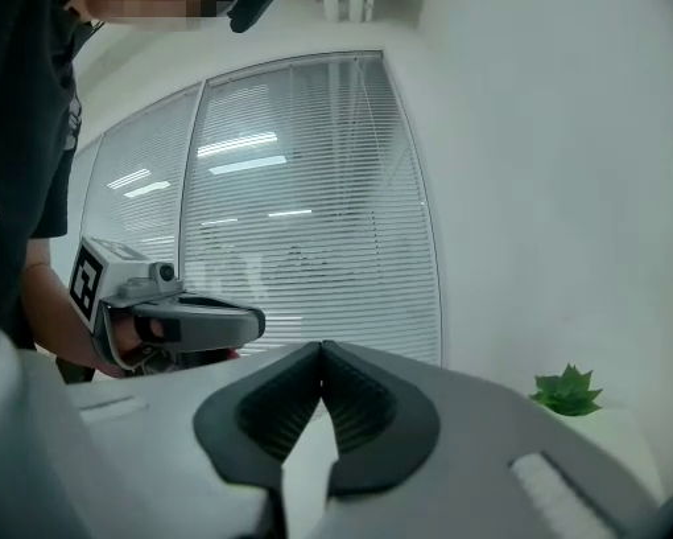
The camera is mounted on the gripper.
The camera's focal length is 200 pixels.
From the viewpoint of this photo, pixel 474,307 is 75.4 cm away.
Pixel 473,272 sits 75.2 cm from the camera.
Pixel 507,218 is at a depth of 69.1 cm.
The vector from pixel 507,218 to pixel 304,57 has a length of 136.0 cm.
